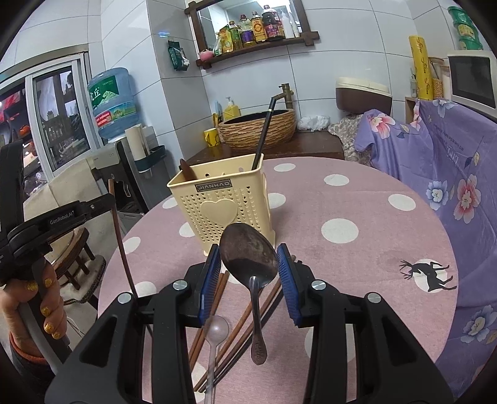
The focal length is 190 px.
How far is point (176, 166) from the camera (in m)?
1.034
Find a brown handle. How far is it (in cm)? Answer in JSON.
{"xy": [187, 169], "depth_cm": 30.7}
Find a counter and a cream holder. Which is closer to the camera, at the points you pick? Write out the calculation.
Counter: at (357, 193), depth ≈ 40.1 cm
Cream holder: at (221, 202), depth ≈ 26.7 cm
Depths: 26.7 < 40.1
Answer: cream holder
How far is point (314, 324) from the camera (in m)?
0.061
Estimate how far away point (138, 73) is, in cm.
76.1
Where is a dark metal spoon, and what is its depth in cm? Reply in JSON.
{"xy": [248, 258], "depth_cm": 11.1}
